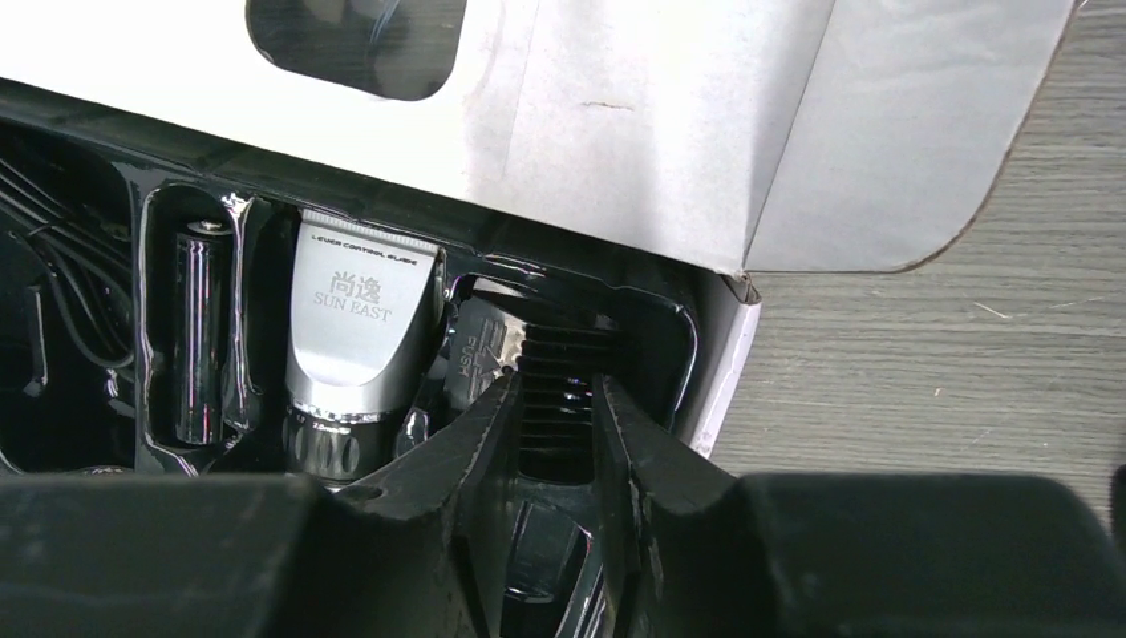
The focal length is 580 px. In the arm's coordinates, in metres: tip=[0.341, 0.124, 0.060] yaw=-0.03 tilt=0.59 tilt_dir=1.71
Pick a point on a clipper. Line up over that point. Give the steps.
Clipper: pixel (365, 306)
Going straight down, the gripper lands at: (555, 384)
Error right in the image ≈ -0.055 m
Error up in the image ≈ 0.017 m
Image right, in the arm's axes = (cos(yaw), sin(yaw)) = (cos(-0.03), sin(-0.03)) = (1.000, -0.030)
Image up, in the arm's axes = (-sin(yaw), cos(yaw)) = (0.030, 1.000)
Move = error right · image right + error up · image up = -0.055 · (1.000, -0.030) + 0.017 · (0.030, 1.000) = (-0.054, 0.019) m
New position = tip + move = (0.341, 0.124) + (-0.054, 0.019) = (0.287, 0.143) m
Distance to move = √((-0.054)² + 0.019²) = 0.057 m
Lined up before moving (within 0.02 m)? 0.057 ≥ 0.02, so no
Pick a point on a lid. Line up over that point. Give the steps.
Lid: pixel (768, 133)
Going straight down, the gripper lands at: (555, 384)
Error right in the image ≈ 0.044 m
Error up in the image ≈ 0.062 m
Image right, in the arm's axes = (cos(yaw), sin(yaw)) = (cos(-0.03), sin(-0.03)) = (1.000, -0.030)
Image up, in the arm's axes = (-sin(yaw), cos(yaw)) = (0.030, 1.000)
Move = error right · image right + error up · image up = 0.044 · (1.000, -0.030) + 0.062 · (0.030, 1.000) = (0.046, 0.061) m
New position = tip + move = (0.341, 0.124) + (0.046, 0.061) = (0.387, 0.185) m
Distance to move = √(0.046² + 0.061²) = 0.076 m
Lined up before moving (within 0.02 m)? 0.076 ≥ 0.02, so no
